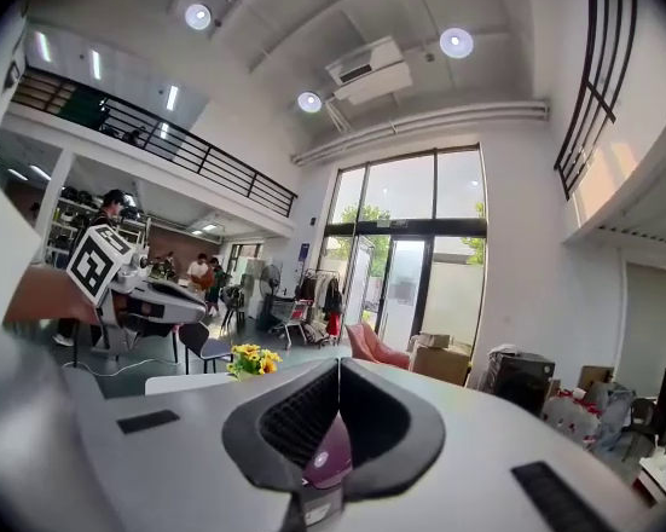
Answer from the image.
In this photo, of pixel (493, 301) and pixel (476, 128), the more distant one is pixel (476, 128).
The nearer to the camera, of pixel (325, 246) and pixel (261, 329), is pixel (261, 329).
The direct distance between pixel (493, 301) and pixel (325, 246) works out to 12 feet.
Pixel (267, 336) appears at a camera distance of 11 feet.
